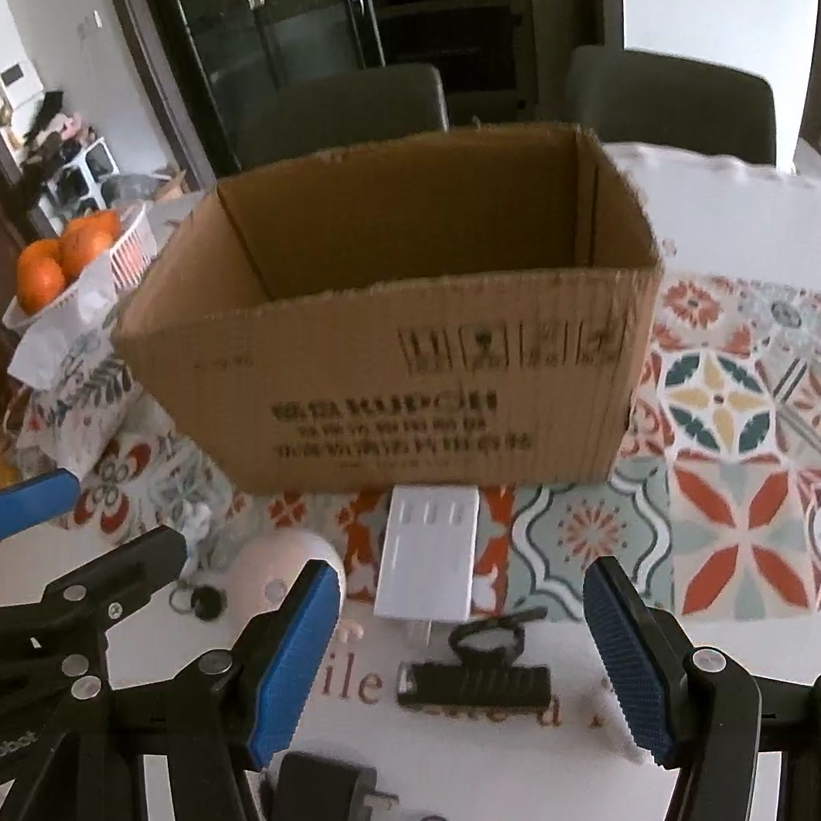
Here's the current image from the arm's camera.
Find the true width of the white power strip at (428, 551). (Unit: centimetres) About 4.9 cm across.
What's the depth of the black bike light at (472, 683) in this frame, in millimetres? I'd say 194 mm.
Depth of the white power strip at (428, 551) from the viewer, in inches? Approximately 9.5 in.
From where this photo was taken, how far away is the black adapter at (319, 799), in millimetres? It's about 168 mm away.
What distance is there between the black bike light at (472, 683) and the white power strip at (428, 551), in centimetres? Roughly 7.4 cm.
